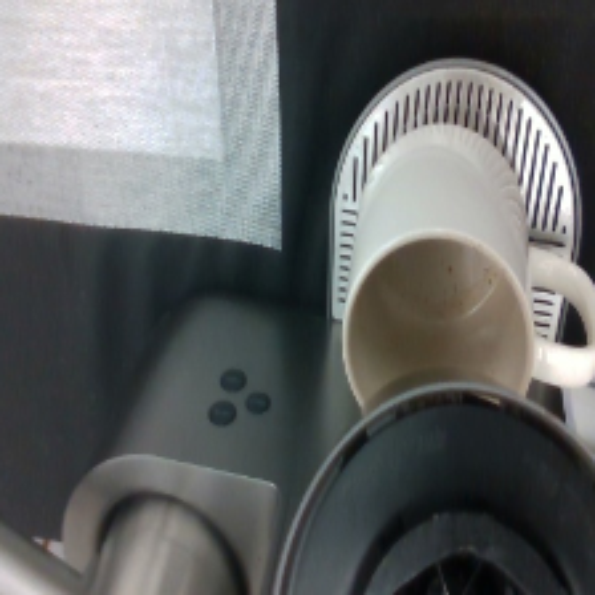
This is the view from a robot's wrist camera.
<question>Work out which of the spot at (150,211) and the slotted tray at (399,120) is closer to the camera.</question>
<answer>It looks like the slotted tray at (399,120) is nearer.</answer>
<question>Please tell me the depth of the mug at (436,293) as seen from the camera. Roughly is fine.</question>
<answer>Estimated at 41 cm.</answer>
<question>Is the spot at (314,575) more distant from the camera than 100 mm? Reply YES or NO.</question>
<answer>YES.</answer>
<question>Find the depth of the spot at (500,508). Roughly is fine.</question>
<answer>Roughly 20 cm.</answer>
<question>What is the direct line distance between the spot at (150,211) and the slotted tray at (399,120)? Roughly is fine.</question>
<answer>Somewhere around 19 cm.</answer>
